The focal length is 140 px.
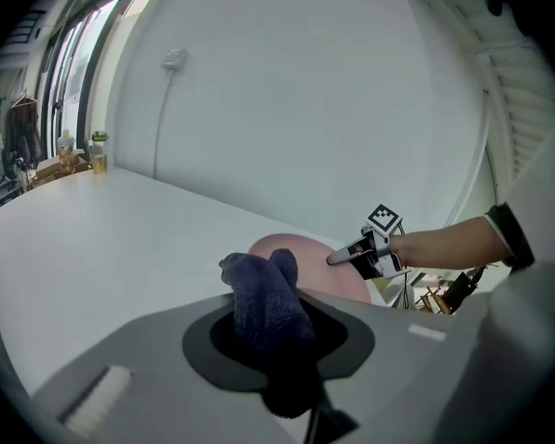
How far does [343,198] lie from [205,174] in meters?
0.608

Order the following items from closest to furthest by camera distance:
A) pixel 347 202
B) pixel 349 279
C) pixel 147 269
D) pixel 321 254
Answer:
pixel 147 269, pixel 349 279, pixel 321 254, pixel 347 202

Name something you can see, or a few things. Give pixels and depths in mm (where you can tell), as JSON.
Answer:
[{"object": "plate", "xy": [303, 265], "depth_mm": 304}, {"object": "cloth", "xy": [265, 296]}]

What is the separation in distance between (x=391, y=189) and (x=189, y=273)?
85.2 centimetres

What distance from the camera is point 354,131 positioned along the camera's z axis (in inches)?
18.27

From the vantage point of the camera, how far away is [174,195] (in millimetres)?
400

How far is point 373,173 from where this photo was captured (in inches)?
21.52

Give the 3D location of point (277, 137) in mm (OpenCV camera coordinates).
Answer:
(2, -317, 477)

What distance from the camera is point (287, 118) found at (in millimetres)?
444

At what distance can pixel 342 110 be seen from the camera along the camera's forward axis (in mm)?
425

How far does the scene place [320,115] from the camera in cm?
43.9

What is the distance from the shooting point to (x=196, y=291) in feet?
0.625

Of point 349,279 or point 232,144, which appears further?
point 232,144

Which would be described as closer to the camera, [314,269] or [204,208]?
[314,269]

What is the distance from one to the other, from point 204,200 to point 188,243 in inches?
8.88

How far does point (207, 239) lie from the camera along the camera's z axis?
0.301m

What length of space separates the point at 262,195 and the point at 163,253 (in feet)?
1.411

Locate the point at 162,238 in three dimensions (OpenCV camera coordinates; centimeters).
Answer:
(-23.8, 3.6, 24.2)
